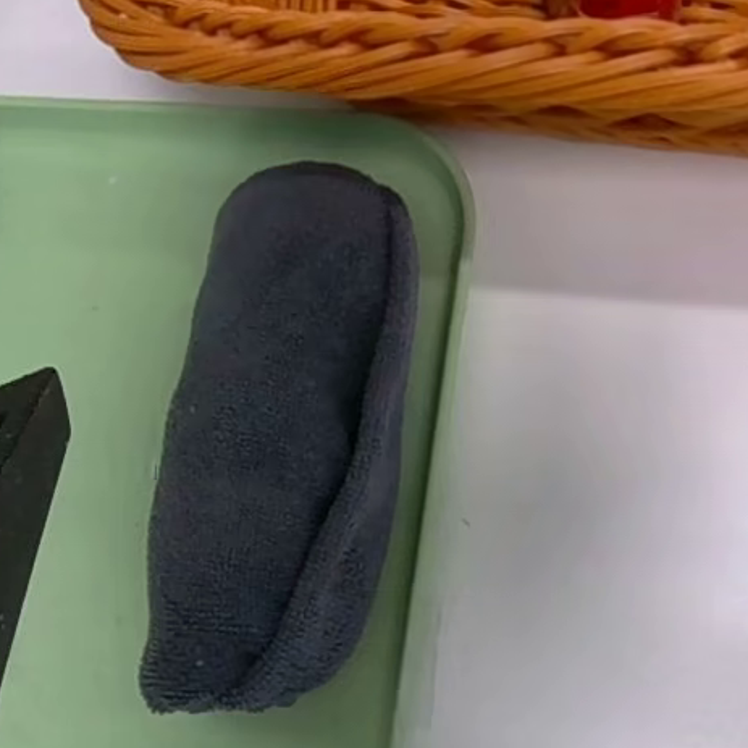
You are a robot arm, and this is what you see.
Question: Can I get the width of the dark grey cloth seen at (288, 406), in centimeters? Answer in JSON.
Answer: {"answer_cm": 5.3}

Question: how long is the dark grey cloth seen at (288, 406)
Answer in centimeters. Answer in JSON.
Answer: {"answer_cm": 12.4}

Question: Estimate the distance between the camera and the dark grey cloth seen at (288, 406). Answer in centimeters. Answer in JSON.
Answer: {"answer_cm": 22.7}

